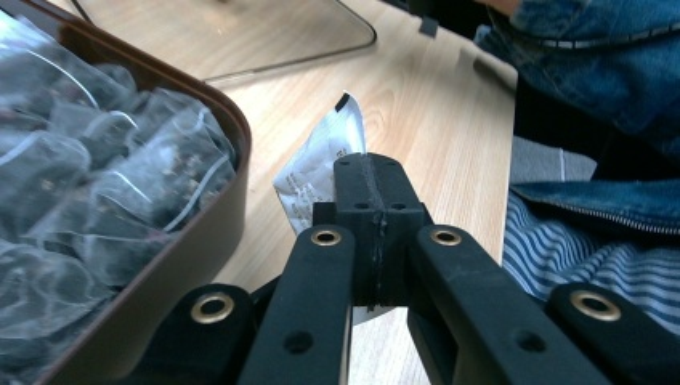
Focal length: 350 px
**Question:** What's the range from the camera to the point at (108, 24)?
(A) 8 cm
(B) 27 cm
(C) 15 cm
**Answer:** B

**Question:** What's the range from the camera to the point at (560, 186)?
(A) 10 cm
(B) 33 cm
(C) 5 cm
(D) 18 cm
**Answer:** B

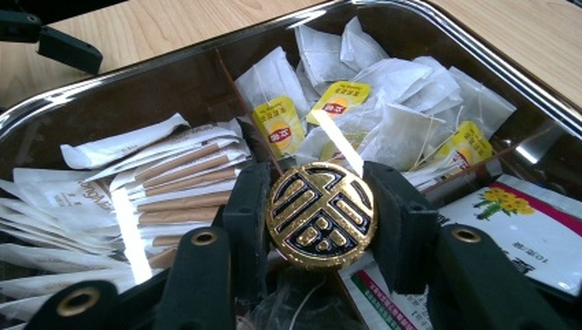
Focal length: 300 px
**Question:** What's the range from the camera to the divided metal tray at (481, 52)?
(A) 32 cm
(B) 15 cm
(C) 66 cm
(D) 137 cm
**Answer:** B

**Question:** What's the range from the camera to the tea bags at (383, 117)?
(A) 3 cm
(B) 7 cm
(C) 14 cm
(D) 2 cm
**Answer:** C

